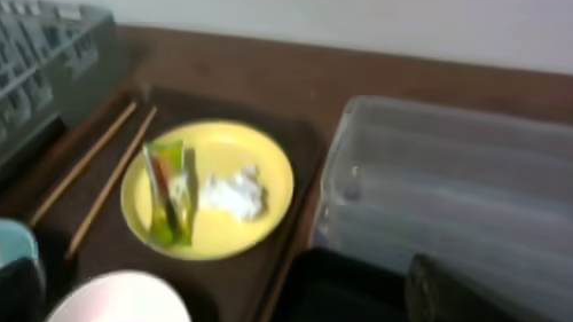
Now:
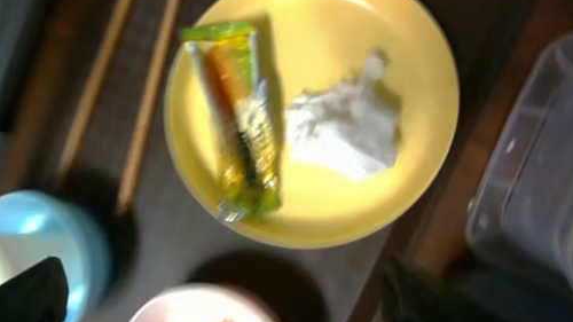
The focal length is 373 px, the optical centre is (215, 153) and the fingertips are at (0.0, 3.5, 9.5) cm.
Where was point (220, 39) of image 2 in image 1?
[164, 150]
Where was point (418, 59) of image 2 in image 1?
[275, 169]
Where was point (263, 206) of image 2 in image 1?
[179, 240]
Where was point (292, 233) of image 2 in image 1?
[198, 253]
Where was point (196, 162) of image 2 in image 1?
[136, 218]
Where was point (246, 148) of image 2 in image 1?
[172, 206]
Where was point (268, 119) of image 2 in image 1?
[188, 194]
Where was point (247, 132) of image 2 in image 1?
[174, 197]
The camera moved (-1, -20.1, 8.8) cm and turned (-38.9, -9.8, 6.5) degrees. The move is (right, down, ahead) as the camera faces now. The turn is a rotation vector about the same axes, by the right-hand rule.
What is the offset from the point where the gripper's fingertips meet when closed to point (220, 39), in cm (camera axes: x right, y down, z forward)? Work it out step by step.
In image 1: (164, 150)
Lens distortion: small
Without the rotation = (164, 150) rotated by (38.9, 9.8, -6.5) degrees = (208, -147)
Shift in y = -147 - 39 = -186 px
Pixels from centre = -147 - 153 = -300 px
Depth = (focal length · move down - pixels from centre · move ahead) / shift = (373 · (-20.1) - (-300) · 8.8) / (-186) = (-7497.3 - (-2640)) / (-186) = -4857.3 / (-186) = 26.1 cm
Right of the camera = (x - centre x) · depth / focal length = (220 - 215) · 26.1 / 373 = 0.3 cm
Down from the camera = (y - centre y) · depth / focal length = (39 - 153) · 26.1 / 373 = -8.0 cm
From the fingertips = (right, down, depth) - fingertips = (0.3, -8.0, 26.1) - (0.0, 3.5, 9.5) = (0.3, -11.5, 16.6) cm
Between the fingers? no
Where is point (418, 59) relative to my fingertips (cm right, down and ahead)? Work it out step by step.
In image 1: (275, 169)
Lens distortion: small
Without the rotation = (275, 169) rotated by (38.9, 9.8, -6.5) degrees = (355, -145)
Shift in y = -145 - 59 = -204 px
Pixels from centre = -145 - 153 = -298 px
Depth = (focal length · move down - pixels from centre · move ahead) / shift = (373 · (-20.1) - (-298) · 8.8) / (-204) = (-7497.3 - (-2622.4)) / (-204) = -4874.9 / (-204) = 23.9 cm
Right of the camera ≈ 13.2 cm
Down from the camera ≈ -6.1 cm
From the fingertips = (right, down, depth) - fingertips = (13.2, -6.1, 23.9) - (0.0, 3.5, 9.5) = (13.2, -9.6, 14.4) cm
Between the fingers? no
